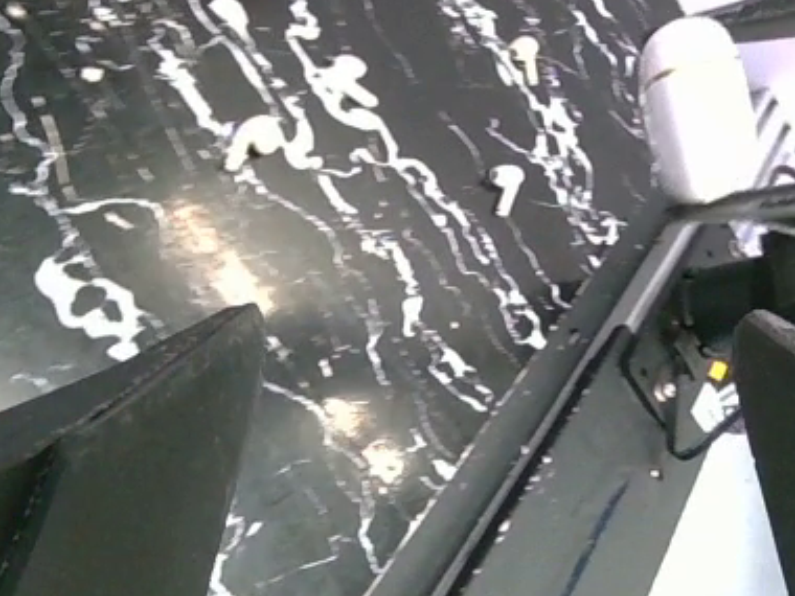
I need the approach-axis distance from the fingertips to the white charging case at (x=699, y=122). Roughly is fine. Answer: 0.06 m
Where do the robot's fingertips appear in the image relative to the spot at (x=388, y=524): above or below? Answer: above
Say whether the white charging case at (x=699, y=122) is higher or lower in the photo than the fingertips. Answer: higher
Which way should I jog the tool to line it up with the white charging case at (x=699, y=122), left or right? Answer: right
